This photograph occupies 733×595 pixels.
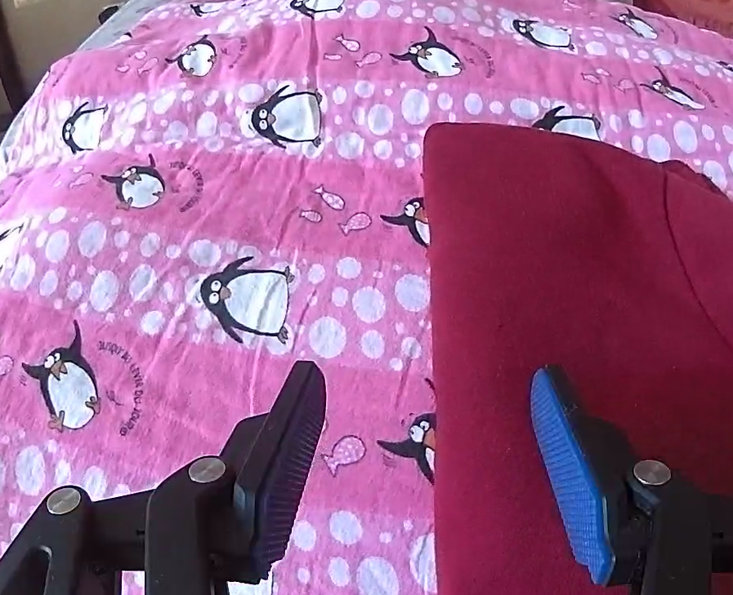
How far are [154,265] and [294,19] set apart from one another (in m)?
0.237

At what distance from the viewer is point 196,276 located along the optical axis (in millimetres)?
274

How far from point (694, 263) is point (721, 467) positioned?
102 mm

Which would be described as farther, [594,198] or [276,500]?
[594,198]

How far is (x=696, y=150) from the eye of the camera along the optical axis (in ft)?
0.935

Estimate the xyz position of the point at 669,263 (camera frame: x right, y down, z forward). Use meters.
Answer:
(0.141, -0.014, 0.204)

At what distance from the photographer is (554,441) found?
3.93 inches

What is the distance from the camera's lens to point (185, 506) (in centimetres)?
7.3

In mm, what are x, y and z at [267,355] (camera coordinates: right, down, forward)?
(-50, 29, 249)

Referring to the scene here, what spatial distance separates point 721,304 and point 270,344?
21.9cm

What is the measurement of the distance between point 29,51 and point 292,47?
1599mm

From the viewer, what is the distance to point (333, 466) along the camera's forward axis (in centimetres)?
21.5

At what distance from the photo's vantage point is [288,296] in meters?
0.270

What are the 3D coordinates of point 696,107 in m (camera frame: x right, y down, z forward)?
(0.242, -0.139, 0.294)

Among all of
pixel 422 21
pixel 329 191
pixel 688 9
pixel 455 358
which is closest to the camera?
pixel 455 358

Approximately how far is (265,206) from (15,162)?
29.3 cm

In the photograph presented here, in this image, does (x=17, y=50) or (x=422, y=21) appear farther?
(x=17, y=50)

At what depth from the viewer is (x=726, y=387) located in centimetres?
16.1

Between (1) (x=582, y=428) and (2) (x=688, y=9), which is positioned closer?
(1) (x=582, y=428)

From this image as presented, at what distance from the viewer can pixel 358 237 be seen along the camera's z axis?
11.58 inches

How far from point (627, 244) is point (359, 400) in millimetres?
146

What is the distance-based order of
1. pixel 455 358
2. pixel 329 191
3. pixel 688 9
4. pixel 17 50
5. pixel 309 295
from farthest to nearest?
pixel 17 50 → pixel 688 9 → pixel 329 191 → pixel 309 295 → pixel 455 358

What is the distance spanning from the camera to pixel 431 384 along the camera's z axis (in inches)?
9.38
